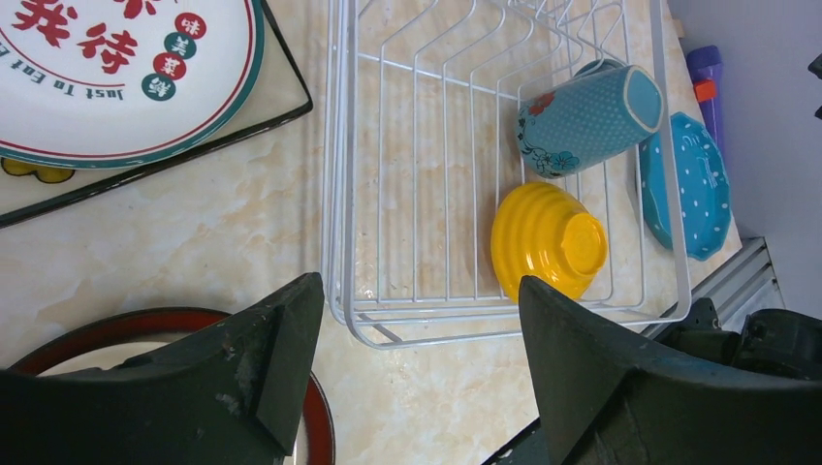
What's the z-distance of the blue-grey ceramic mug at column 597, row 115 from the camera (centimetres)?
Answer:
I'd estimate 33.1cm.
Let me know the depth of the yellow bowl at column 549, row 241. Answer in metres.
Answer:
Depth: 0.347m.
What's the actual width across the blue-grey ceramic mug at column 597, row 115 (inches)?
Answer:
Probably around 3.0in.
